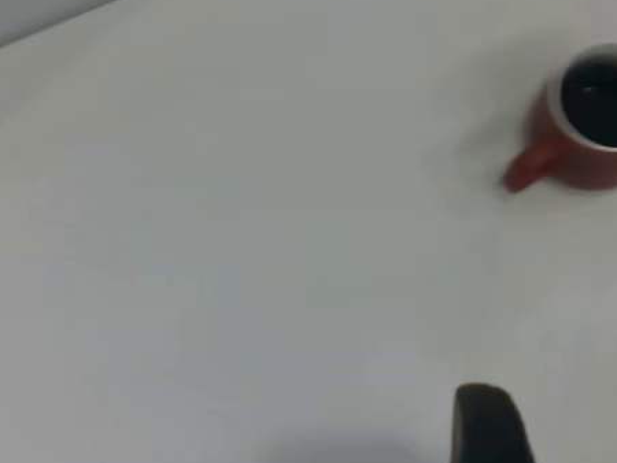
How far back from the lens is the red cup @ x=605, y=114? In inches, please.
The camera is separated from the red cup @ x=605, y=114 by 25 inches.

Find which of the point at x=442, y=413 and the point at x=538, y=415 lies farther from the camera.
Given the point at x=442, y=413 and the point at x=538, y=415, the farther one from the lens is the point at x=538, y=415.

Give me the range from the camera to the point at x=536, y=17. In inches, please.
In camera coordinates, the point at x=536, y=17 has a depth of 27 inches.

